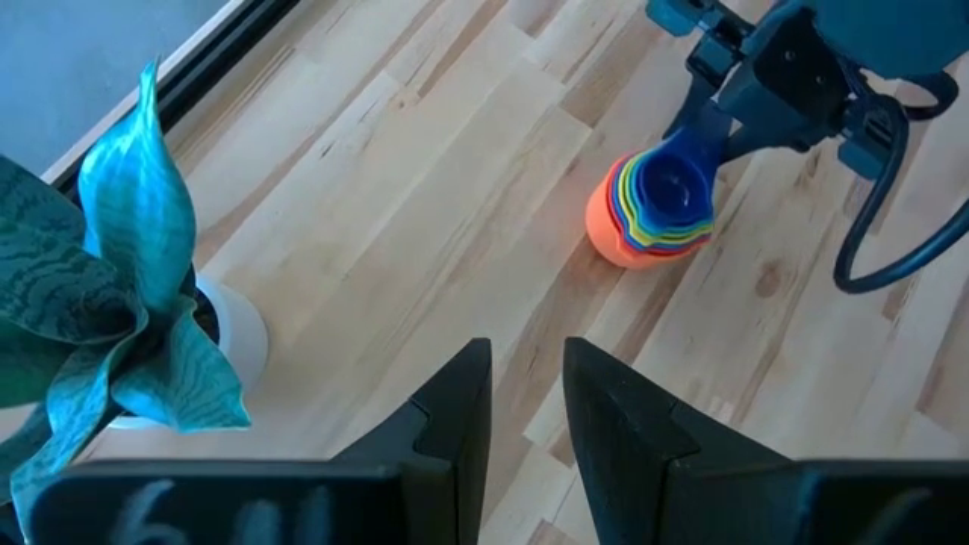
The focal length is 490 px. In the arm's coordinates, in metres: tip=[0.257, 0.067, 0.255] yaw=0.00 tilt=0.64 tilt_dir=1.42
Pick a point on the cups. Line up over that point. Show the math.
Cups: at (654, 212)
Going straight down, the gripper lands at: (464, 401)
Error right in the image ≈ 0.128 m
Error up in the image ≈ 0.126 m
Image right, in the arm's axes = (cos(yaw), sin(yaw)) = (cos(0.00), sin(0.00)) = (1.000, 0.000)
Image up, in the arm's axes = (-sin(yaw), cos(yaw)) = (0.000, 1.000)
Move = error right * image right + error up * image up = 0.128 * (1.000, 0.000) + 0.126 * (0.000, 1.000) = (0.128, 0.126) m
Goal = tip + move = (0.257, 0.067) + (0.128, 0.126) = (0.385, 0.193) m
Distance to move = sqrt(0.128^2 + 0.126^2) = 0.180 m
Lined up to begin with (within 0.02 m)? 0.180 >= 0.02, so no
